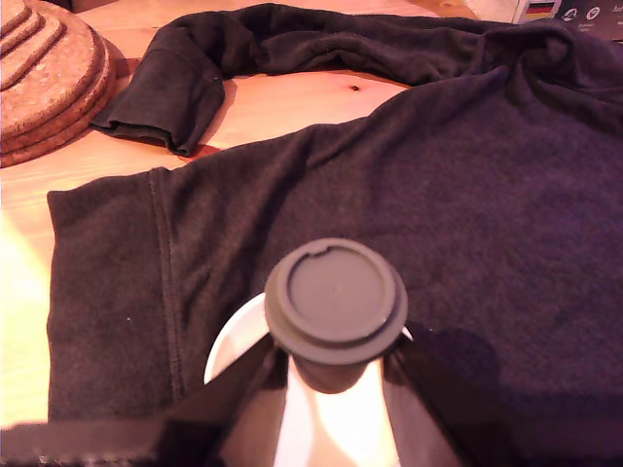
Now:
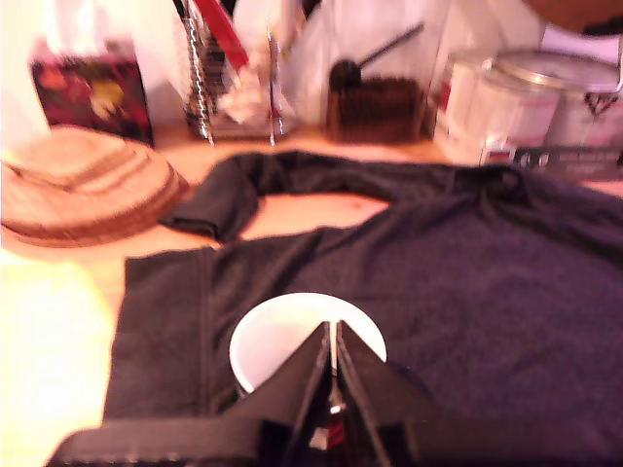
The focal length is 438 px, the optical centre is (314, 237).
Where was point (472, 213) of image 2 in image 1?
[503, 96]
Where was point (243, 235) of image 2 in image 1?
[210, 143]
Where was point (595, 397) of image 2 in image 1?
out of view
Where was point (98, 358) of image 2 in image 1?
[34, 340]
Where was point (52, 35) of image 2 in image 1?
out of view
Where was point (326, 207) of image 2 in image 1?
[314, 92]
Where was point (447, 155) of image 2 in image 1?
[468, 2]
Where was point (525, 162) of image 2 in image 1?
[569, 17]
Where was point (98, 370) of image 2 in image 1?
[36, 357]
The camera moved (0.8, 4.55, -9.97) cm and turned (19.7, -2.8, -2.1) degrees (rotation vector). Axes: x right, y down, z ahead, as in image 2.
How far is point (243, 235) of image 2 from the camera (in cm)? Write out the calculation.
Match in image 1: (210, 143)
Lens distortion: small
Without the rotation = (210, 143) rotated by (-19.7, 2.8, 2.1) degrees = (235, 292)
Shift in y = 292 - 235 = 57 px
Pixels from centre = 292 - 237 = 55 px
Depth = (focal length * move down - pixels from centre * move ahead) / shift = (438 * 4.55 - 55 * (-9.97)) / 57 = (1992.9 - (-548.35)) / 57 = 2541.25 / 57 = 44.6 cm
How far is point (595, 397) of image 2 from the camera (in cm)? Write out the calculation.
Match in image 1: out of view, so can't triangulate
Depth ≈ 31.2 cm
